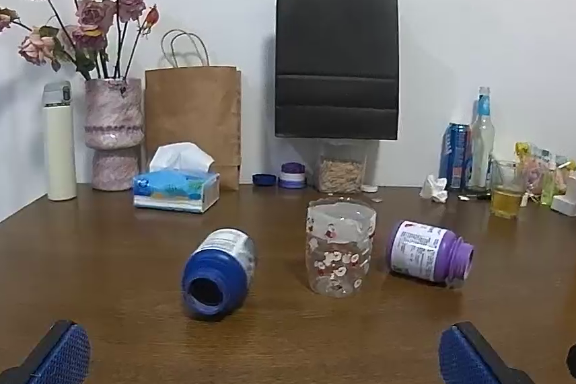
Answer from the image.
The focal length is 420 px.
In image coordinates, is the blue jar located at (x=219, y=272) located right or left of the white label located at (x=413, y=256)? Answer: left
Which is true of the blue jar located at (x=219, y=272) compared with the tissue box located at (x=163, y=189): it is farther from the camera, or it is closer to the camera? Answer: closer
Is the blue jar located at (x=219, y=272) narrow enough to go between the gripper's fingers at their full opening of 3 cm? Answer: no
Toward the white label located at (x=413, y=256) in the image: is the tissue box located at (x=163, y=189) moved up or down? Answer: down
